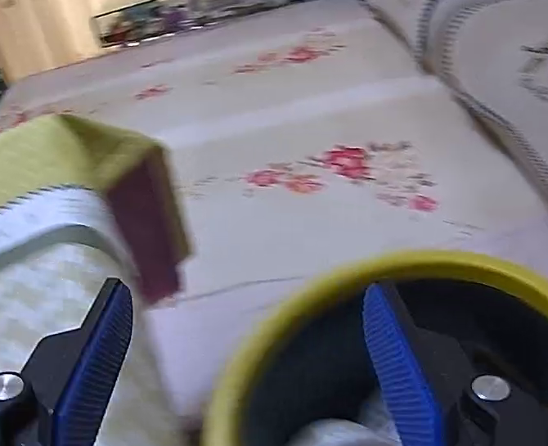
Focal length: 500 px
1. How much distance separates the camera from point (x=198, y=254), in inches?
42 in, roughly.
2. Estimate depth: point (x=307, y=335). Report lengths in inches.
About 13 in from the camera.
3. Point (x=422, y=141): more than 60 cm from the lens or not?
Yes.
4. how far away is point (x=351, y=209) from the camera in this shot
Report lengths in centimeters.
Approximately 108 cm.
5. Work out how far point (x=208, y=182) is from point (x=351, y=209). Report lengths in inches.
Straight line: 15 in.
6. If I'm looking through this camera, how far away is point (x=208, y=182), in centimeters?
Around 127 cm.
